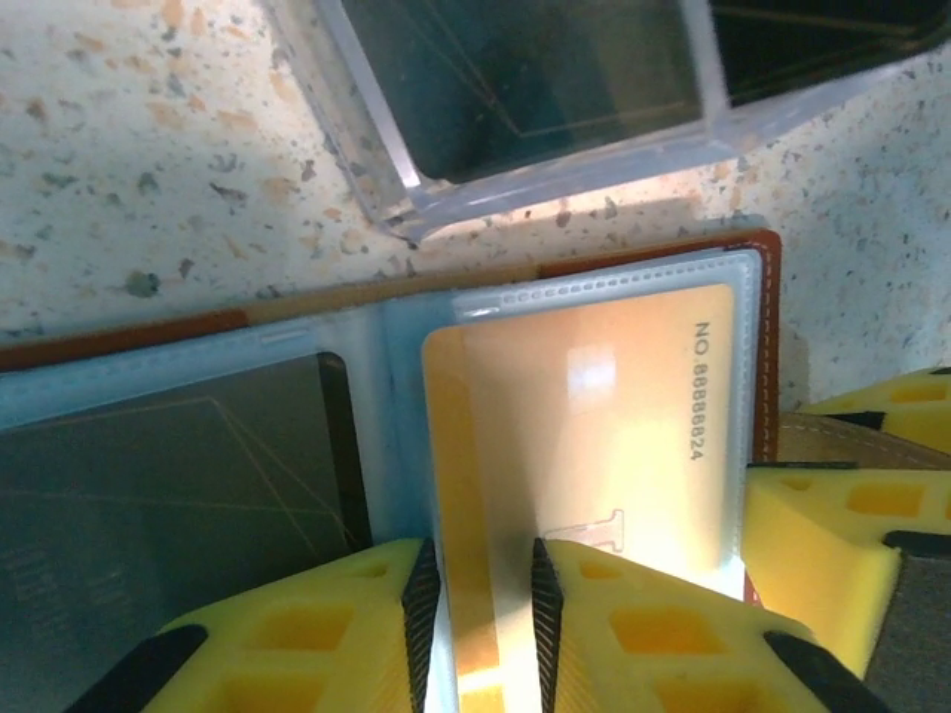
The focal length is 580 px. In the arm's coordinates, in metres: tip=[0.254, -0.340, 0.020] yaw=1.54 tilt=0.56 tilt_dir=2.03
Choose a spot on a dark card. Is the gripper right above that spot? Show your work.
Dark card: at (164, 477)
Spot straight below the gripper: (483, 568)
Gap right in the image ~ -0.044 m
Gap up in the image ~ 0.024 m
Image right, in the arm's axes = (cos(yaw), sin(yaw)) = (cos(1.54), sin(1.54)) = (0.031, 1.000)
Image up, in the arm's axes = (-sin(yaw), cos(yaw)) = (-1.000, 0.031)
Move = gap right * image right + gap up * image up = -0.044 * (0.031, 1.000) + 0.024 * (-1.000, 0.031) = (-0.025, -0.043) m
Target = tip + move = (0.254, -0.340) + (-0.025, -0.043) = (0.229, -0.383) m
Length of the move = sqrt((-0.025)**2 + (-0.043)**2) = 0.050 m
Lined up (within 0.02 m)? 0.050 >= 0.02, so no
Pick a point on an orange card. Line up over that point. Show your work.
Orange card: at (595, 431)
Spot straight below the gripper: (483, 568)
Gap right in the image ~ 0.017 m
Gap up in the image ~ 0.023 m
Image right, in the arm's axes = (cos(yaw), sin(yaw)) = (cos(1.54), sin(1.54)) = (0.031, 1.000)
Image up, in the arm's axes = (-sin(yaw), cos(yaw)) = (-1.000, 0.031)
Move = gap right * image right + gap up * image up = 0.017 * (0.031, 1.000) + 0.023 * (-1.000, 0.031) = (-0.022, 0.018) m
Target = tip + move = (0.254, -0.340) + (-0.022, 0.018) = (0.232, -0.322) m
Length of the move = sqrt((-0.022)**2 + 0.018**2) = 0.028 m
Lined up to begin with (within 0.02 m)? 0.028 >= 0.02, so no
